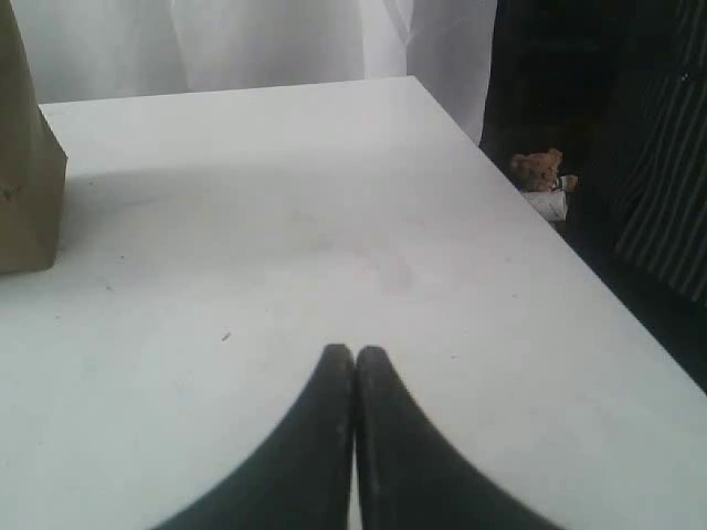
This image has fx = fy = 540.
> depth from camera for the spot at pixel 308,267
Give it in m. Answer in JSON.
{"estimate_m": 0.406}
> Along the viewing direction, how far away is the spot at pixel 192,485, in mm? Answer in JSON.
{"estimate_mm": 268}
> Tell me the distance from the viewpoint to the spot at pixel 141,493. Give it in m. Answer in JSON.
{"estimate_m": 0.265}
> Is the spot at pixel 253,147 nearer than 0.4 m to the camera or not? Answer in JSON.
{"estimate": false}
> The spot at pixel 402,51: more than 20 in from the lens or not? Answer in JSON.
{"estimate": true}
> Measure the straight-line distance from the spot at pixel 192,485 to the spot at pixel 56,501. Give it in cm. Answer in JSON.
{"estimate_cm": 6.3}
